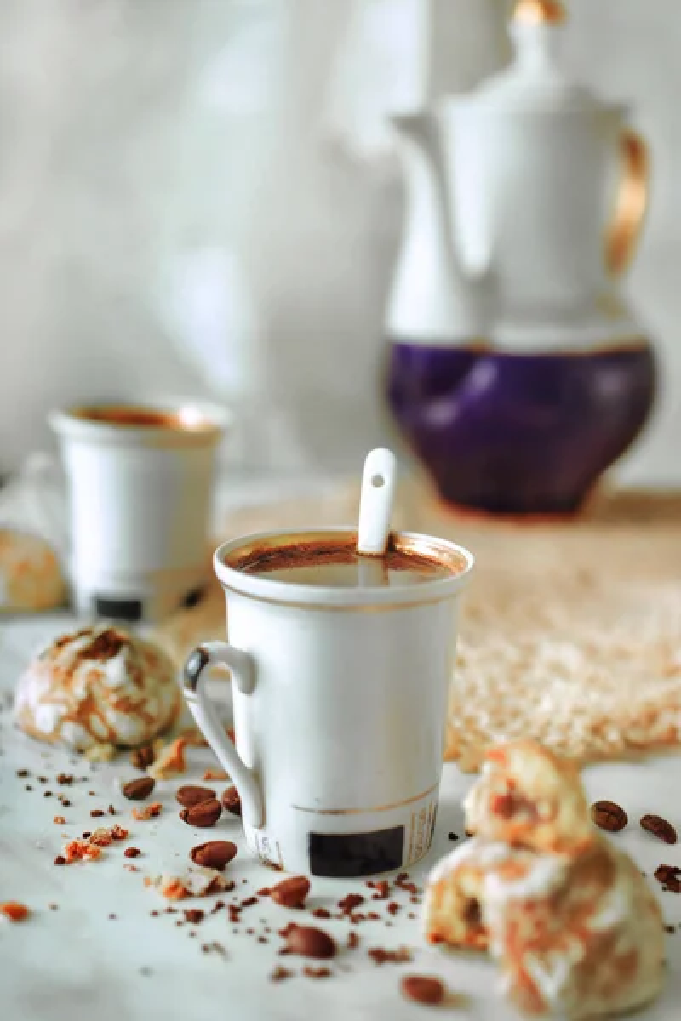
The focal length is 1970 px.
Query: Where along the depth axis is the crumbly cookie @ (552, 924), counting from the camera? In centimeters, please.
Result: Roughly 42.3 cm.
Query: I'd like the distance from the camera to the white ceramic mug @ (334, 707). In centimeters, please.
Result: Roughly 46.5 cm.
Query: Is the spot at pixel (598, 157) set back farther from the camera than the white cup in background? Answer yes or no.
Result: Yes.
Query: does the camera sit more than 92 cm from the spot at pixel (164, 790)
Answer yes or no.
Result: No.
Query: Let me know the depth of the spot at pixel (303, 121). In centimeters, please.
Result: Roughly 88.4 cm.
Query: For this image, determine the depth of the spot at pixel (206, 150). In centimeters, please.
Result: Roughly 88.7 cm.
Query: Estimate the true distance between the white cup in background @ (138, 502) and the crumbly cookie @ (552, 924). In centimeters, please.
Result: Roughly 26.5 cm.
